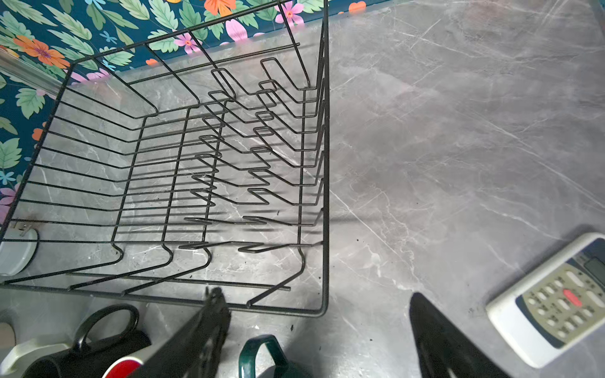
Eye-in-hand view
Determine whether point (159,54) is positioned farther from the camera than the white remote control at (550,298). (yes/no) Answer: Yes.
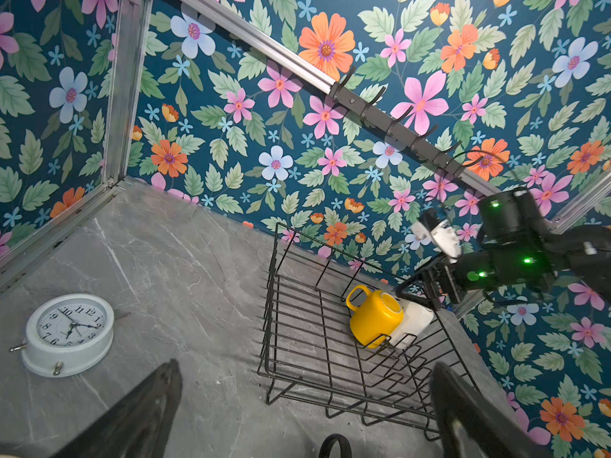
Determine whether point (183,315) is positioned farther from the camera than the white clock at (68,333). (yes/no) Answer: Yes.
